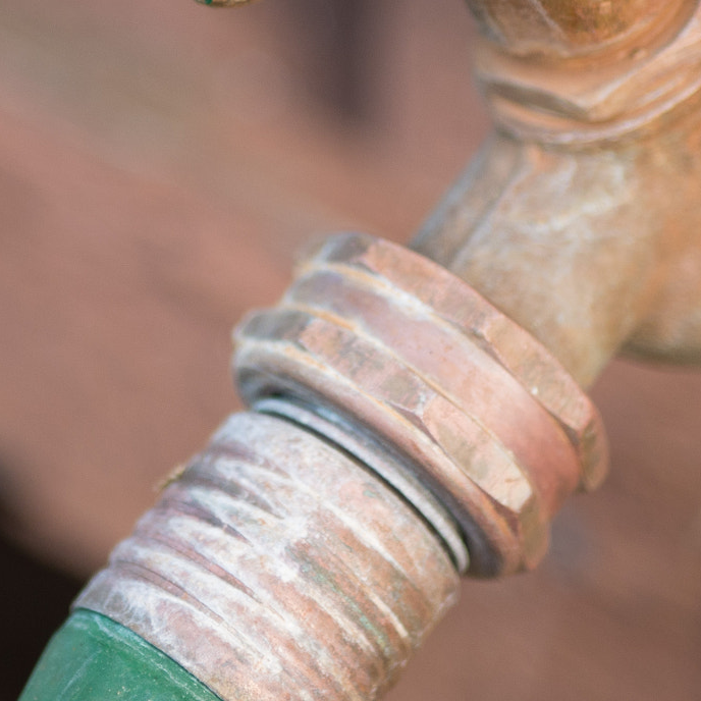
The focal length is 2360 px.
Q1. what's the real distance the hose coupling at pixel (352,492) to the metal nut at pixel (431,388)
Give it in cm.
A1. That's roughly 1.2 cm.

Q2. what's the real distance the spot at (266,360) to the spot at (233,536)
Give it in cm.
A2. That's roughly 1.6 cm.

Q3. what's the real distance the spot at (369,450) to the spot at (677,28)
Give it in cm.
A3. That's roughly 4.8 cm.

Q4. How far is the spot at (369,450) from where the picture was taken in cm?
A4. The depth is 21.3 cm.

Q5. Please tell me the depth of the spot at (266,360) as seen from the camera. Give it in cm.
A5. The spot at (266,360) sits about 21.5 cm away.

Q6. What is the distance between the camera and the hose coupling in cm?
A6. Looks like 21.2 cm.

Q7. What's the depth to the metal nut at pixel (431,388) in cm?
A7. 21.1 cm from the camera.

